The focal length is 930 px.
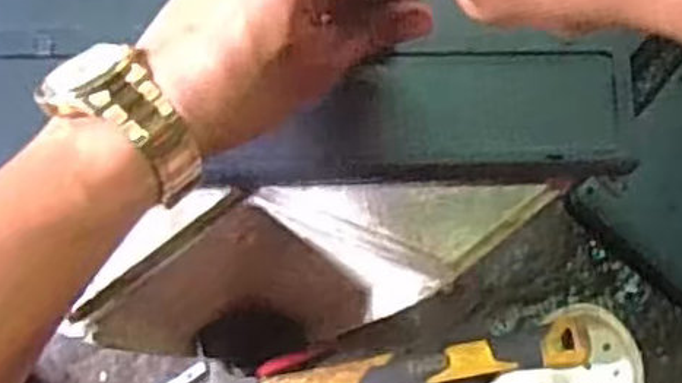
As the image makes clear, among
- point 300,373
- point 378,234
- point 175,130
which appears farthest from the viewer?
point 300,373

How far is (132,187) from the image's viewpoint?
1.134 ft

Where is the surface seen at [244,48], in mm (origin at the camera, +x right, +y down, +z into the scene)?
(-37, -55, 359)

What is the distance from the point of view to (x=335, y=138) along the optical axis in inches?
18.16

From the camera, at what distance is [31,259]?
1.052 ft

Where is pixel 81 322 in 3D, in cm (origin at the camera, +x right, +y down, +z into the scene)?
(-13.1, 6.6, 46.6)

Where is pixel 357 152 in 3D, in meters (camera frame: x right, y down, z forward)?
(0.008, -0.019, 0.466)

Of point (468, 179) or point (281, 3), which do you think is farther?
point (468, 179)

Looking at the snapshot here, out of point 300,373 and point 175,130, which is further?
point 300,373

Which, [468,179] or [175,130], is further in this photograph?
[468,179]

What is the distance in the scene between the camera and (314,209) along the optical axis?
0.48 meters

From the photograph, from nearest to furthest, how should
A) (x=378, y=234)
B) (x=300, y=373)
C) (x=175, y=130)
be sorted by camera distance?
1. (x=175, y=130)
2. (x=378, y=234)
3. (x=300, y=373)

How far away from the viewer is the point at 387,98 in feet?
1.57

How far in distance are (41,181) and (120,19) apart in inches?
5.80

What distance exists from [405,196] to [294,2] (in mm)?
152

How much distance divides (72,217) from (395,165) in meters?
0.19

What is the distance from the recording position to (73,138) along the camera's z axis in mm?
348

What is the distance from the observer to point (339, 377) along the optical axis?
26.07 inches

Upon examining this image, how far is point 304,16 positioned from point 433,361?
0.37 meters

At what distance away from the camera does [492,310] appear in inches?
28.63

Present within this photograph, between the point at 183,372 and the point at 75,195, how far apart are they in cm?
38.7

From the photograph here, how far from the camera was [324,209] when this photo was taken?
1.576 feet

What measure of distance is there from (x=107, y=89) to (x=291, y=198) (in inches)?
5.85
